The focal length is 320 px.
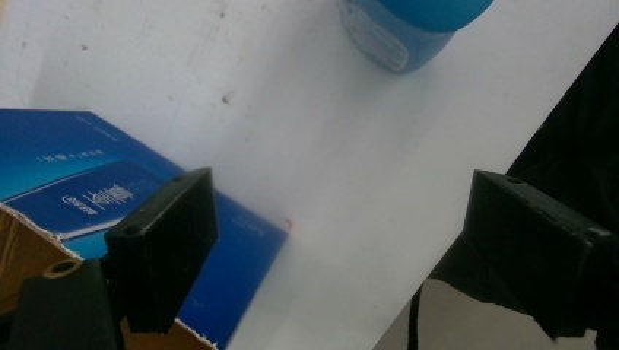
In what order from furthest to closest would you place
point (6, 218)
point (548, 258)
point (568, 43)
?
1. point (568, 43)
2. point (6, 218)
3. point (548, 258)

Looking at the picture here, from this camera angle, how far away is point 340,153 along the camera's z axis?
0.30 m

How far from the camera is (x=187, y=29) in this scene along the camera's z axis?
0.29 meters

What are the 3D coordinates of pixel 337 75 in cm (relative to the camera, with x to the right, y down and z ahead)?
(2.5, -9.0, 28.4)

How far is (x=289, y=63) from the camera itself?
289mm

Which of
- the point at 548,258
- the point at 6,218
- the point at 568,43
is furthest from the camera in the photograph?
the point at 568,43

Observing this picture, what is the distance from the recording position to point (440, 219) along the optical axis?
298 mm

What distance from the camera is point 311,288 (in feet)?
1.09

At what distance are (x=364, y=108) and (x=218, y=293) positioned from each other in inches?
7.62

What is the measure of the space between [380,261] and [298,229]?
87 mm

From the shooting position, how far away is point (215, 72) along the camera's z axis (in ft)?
0.98

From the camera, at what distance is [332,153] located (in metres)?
0.30

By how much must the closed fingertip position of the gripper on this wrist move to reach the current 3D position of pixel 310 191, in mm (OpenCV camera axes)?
(-9, 9, 197)

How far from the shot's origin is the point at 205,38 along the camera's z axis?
295 millimetres

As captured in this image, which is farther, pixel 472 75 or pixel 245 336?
pixel 245 336

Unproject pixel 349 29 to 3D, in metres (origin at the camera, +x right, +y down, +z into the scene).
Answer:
(0.033, -0.120, 0.261)

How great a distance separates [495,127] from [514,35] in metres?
0.07

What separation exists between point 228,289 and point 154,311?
5.84 inches

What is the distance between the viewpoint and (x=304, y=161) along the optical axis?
1.002 feet

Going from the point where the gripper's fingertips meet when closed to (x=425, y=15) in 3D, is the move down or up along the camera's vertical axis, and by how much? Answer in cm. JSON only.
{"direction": "up", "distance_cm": 7.1}

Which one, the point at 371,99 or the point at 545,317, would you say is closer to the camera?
the point at 545,317

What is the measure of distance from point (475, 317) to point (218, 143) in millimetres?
1079

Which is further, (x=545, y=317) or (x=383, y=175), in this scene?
(x=383, y=175)

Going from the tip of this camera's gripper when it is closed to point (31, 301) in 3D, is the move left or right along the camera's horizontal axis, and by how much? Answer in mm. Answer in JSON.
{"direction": "left", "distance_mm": 60}

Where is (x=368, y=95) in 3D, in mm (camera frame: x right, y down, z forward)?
(53, -72, 284)

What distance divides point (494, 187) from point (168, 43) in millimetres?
310

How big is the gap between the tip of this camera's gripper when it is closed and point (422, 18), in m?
0.08
